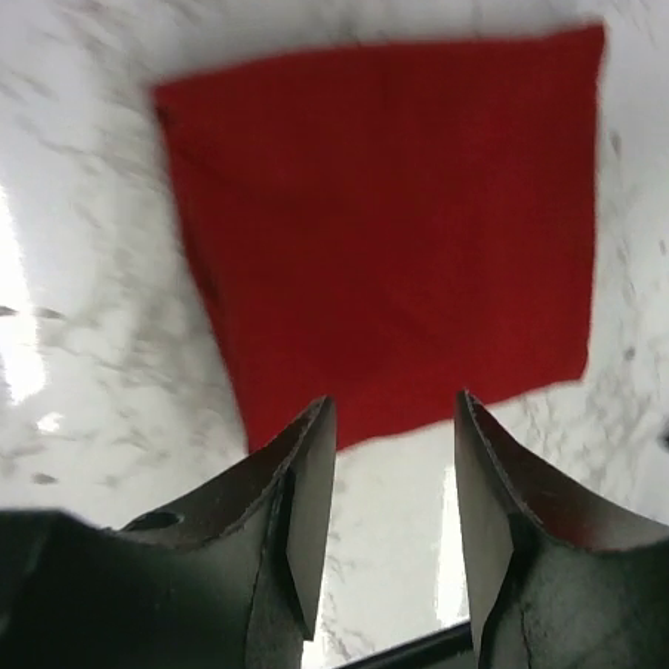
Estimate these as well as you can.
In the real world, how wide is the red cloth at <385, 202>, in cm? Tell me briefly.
The real-world width of the red cloth at <385, 202> is close to 23.2 centimeters.
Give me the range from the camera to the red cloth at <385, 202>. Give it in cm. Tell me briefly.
Measured from the camera, the red cloth at <385, 202> is 29.6 centimeters away.
